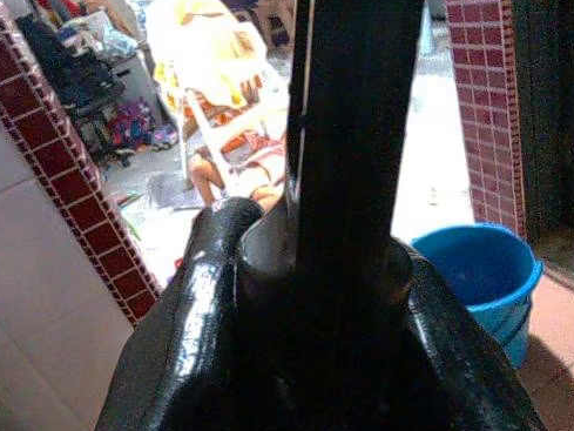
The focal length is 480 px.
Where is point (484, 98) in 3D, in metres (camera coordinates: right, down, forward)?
(0.467, -0.280, 1.163)

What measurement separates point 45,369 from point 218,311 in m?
0.925

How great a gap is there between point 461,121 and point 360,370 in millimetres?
1312

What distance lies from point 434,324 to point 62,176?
77.0 cm

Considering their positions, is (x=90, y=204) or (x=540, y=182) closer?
(x=90, y=204)

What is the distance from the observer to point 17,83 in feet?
2.155

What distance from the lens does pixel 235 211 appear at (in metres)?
0.087

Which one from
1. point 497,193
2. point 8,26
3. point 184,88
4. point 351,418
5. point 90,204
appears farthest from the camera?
point 184,88

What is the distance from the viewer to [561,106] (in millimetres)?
1140

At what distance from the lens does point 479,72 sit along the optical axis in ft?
3.732

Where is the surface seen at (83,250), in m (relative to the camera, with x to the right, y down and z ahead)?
(-0.342, 0.059, 0.789)

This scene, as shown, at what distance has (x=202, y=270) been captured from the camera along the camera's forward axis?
6.9 cm

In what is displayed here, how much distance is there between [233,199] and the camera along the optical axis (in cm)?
9.2

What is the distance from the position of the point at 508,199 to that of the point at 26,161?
1098 millimetres

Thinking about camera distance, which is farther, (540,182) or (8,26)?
(540,182)

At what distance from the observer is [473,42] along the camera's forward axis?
3.652 ft

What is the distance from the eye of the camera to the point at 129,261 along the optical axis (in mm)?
819

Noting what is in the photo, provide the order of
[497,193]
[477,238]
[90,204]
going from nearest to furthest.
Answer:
[90,204], [477,238], [497,193]

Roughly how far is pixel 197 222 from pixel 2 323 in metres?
0.862

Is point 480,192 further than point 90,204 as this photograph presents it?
Yes

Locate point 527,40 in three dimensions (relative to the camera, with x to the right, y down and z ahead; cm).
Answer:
(50.9, -37.2, 104.1)

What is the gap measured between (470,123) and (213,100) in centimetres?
98.0

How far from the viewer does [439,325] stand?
63 mm
